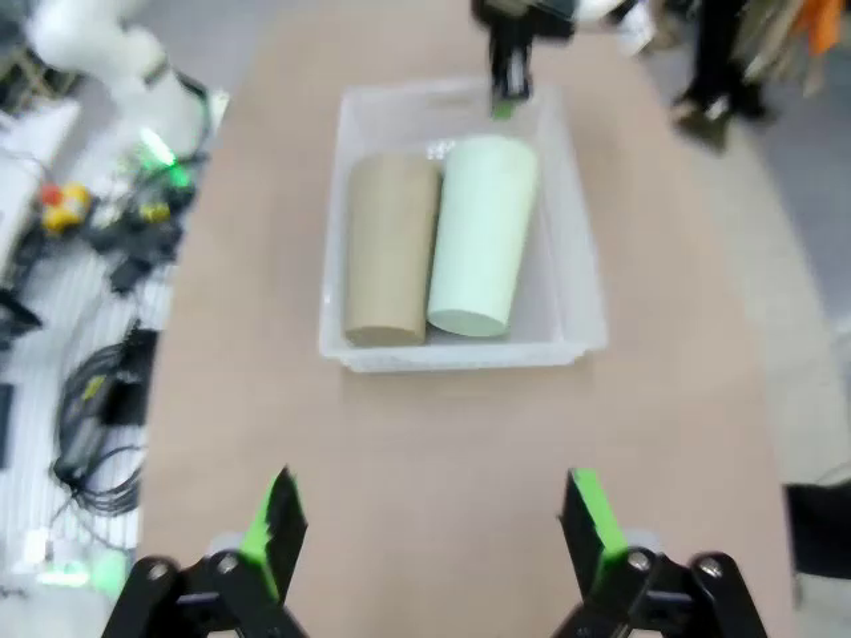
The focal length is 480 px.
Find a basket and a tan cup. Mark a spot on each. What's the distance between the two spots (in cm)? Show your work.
Basket: pixel (459, 356), depth ≈ 35.2 cm
Tan cup: pixel (388, 246), depth ≈ 36.5 cm
Offset across the image ≈ 9.9 cm
Depth offset = 36.5 − 35.2 = 1.3 cm
Straight-line distance = √(offset across the image² + depth offset²) = √(9.9² + 1.3²) = 10.0 cm
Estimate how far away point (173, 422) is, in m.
0.40
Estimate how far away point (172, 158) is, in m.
0.70
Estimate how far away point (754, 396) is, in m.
0.38
